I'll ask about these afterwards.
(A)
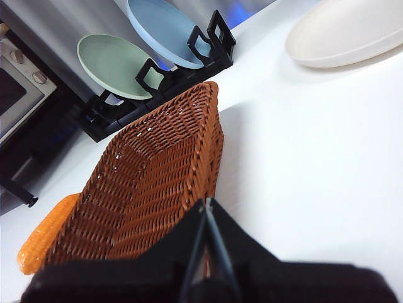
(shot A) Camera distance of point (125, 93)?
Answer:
Estimated at 597 mm.
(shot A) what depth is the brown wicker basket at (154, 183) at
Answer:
The camera is 375 mm from the brown wicker basket at (154, 183).
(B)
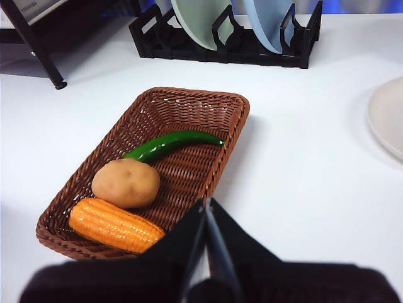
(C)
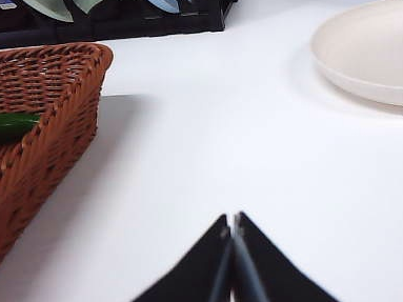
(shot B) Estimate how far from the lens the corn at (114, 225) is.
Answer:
Roughly 322 mm.
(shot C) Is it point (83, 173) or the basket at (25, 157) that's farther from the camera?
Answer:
Point (83, 173) sits farther back.
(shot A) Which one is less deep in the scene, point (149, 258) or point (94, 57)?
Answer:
Point (149, 258), it seems.
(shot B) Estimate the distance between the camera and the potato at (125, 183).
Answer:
It's 343 mm away.
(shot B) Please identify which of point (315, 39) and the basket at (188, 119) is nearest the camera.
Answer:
The nearer one is the basket at (188, 119).
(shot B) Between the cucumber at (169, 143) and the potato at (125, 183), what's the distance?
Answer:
Estimated: 104 mm.
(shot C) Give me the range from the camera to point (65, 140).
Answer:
Approximately 339 mm.
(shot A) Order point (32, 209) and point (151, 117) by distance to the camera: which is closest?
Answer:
Point (151, 117), by the look of it.
